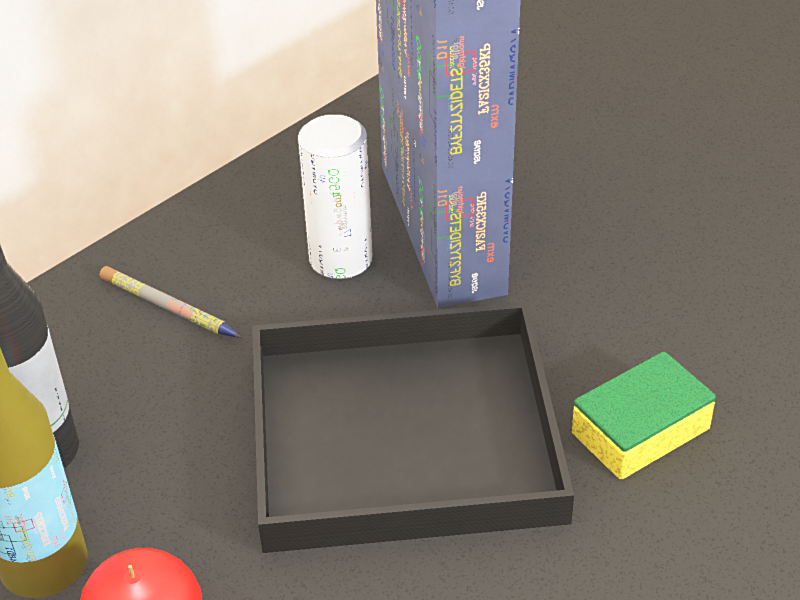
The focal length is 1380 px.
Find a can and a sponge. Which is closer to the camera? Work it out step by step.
Can: pixel (336, 195), depth ~ 108.0 cm
Sponge: pixel (642, 414), depth ~ 98.1 cm
Compare the depths: 98.1 < 108.0
Answer: sponge
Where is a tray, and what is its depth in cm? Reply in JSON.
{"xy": [404, 428], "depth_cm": 102.1}
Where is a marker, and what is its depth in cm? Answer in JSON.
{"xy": [167, 302], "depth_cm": 111.6}
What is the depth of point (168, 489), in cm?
98.8
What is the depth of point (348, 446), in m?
1.009
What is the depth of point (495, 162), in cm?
103.0
